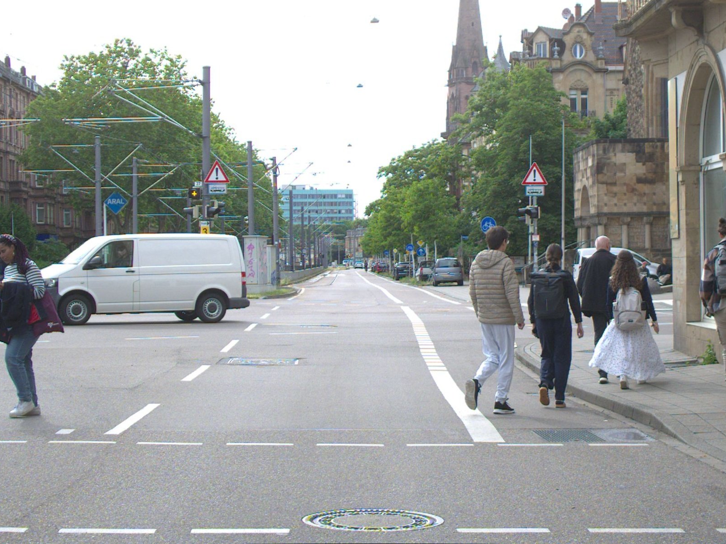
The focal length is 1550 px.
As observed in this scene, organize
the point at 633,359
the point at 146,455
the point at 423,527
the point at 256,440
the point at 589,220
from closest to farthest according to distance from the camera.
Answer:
1. the point at 423,527
2. the point at 146,455
3. the point at 256,440
4. the point at 633,359
5. the point at 589,220

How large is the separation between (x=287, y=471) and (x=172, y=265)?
2302cm

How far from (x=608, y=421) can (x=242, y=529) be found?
6722 mm

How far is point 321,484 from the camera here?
10050 mm

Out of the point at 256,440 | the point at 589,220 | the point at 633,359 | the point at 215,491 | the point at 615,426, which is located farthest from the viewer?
the point at 589,220

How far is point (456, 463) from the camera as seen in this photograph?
37.0 feet

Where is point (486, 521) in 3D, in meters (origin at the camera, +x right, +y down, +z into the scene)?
(0.69, 1.38, 8.68)

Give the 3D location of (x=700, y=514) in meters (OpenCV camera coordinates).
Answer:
(1.94, 1.39, 8.96)

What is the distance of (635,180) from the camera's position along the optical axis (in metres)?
71.9

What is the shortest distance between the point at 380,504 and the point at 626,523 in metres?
1.57

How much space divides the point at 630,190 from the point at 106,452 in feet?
204

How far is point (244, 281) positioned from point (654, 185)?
135 ft

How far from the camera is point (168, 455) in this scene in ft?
38.1

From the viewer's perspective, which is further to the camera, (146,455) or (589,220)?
(589,220)

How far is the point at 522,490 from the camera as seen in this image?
990 centimetres

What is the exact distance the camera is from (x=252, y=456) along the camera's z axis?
11.6 m

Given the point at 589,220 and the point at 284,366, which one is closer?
the point at 284,366

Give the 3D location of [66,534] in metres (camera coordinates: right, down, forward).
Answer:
(-1.55, 1.37, 8.15)

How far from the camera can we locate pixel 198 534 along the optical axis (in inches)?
322

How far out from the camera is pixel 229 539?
26.7ft

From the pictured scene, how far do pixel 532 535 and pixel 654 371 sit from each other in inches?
365

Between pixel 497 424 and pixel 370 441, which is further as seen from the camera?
pixel 497 424

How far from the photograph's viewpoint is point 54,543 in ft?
26.0
